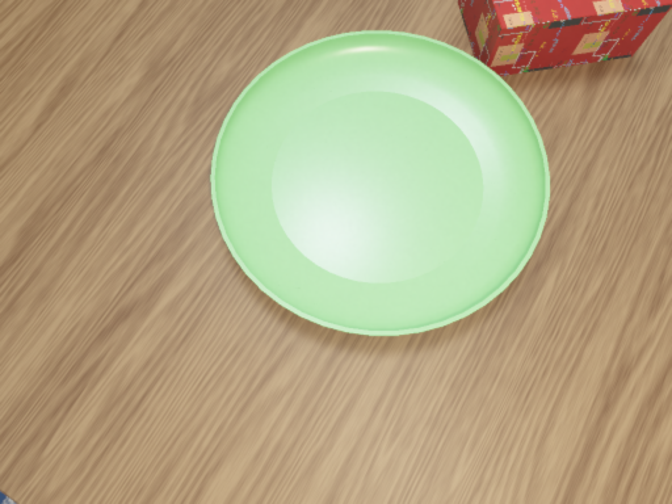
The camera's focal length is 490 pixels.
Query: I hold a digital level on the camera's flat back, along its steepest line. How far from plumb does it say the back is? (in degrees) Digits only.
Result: 72
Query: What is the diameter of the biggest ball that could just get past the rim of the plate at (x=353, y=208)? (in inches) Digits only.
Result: 10.6
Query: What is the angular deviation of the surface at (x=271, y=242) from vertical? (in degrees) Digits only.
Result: 73
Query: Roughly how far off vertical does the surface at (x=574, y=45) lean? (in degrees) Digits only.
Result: 0
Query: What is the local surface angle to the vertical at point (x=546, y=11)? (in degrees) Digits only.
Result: 90
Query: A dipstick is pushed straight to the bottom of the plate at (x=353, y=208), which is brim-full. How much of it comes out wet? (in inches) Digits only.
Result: 1.0
